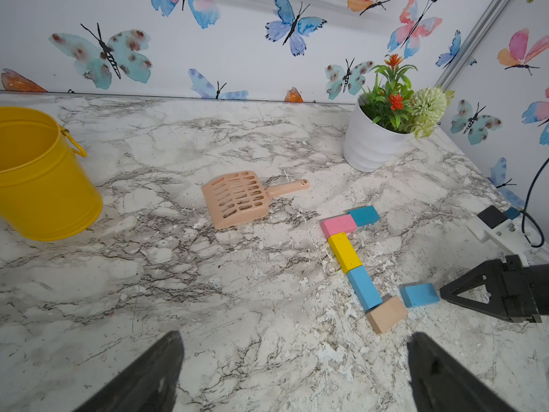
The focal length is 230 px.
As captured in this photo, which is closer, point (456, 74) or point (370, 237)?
point (370, 237)

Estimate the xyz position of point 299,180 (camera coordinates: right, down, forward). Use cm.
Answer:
(5.2, -4.7, 44.8)

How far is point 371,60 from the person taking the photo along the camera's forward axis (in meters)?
0.637

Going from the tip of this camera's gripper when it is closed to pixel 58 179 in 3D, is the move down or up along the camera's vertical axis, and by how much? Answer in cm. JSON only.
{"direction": "up", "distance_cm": 7.9}

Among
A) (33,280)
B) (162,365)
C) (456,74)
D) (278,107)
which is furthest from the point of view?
(456,74)

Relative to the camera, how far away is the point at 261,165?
0.462m

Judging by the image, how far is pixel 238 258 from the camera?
34.5cm

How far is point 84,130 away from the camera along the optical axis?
0.431m

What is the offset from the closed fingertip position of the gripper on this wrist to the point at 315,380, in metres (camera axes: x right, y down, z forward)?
(0.043, 0.146, 0.179)

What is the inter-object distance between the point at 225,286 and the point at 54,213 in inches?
8.48

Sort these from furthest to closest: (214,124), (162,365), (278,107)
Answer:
(278,107) > (214,124) > (162,365)

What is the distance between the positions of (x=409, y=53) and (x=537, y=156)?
0.441 m

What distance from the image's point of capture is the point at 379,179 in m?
0.507

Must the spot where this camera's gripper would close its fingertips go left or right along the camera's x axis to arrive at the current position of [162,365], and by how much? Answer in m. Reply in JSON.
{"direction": "left", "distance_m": 0.047}

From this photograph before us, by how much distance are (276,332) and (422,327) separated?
8.89 inches

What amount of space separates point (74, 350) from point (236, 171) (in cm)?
30.5

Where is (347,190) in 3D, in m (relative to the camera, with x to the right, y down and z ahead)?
(0.154, -0.030, 0.467)

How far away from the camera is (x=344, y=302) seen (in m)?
0.333

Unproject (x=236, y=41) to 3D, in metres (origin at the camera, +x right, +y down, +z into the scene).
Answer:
(-0.079, -0.333, 0.512)

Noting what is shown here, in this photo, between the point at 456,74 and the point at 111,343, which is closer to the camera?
the point at 111,343

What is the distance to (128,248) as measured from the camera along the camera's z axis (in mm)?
329

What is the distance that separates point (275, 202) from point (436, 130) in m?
0.626

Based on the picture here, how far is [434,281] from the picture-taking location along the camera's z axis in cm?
37.8

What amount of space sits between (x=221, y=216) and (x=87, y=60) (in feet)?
1.313

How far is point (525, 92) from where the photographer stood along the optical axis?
57.2cm

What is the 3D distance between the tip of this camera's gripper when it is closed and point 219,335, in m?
0.227
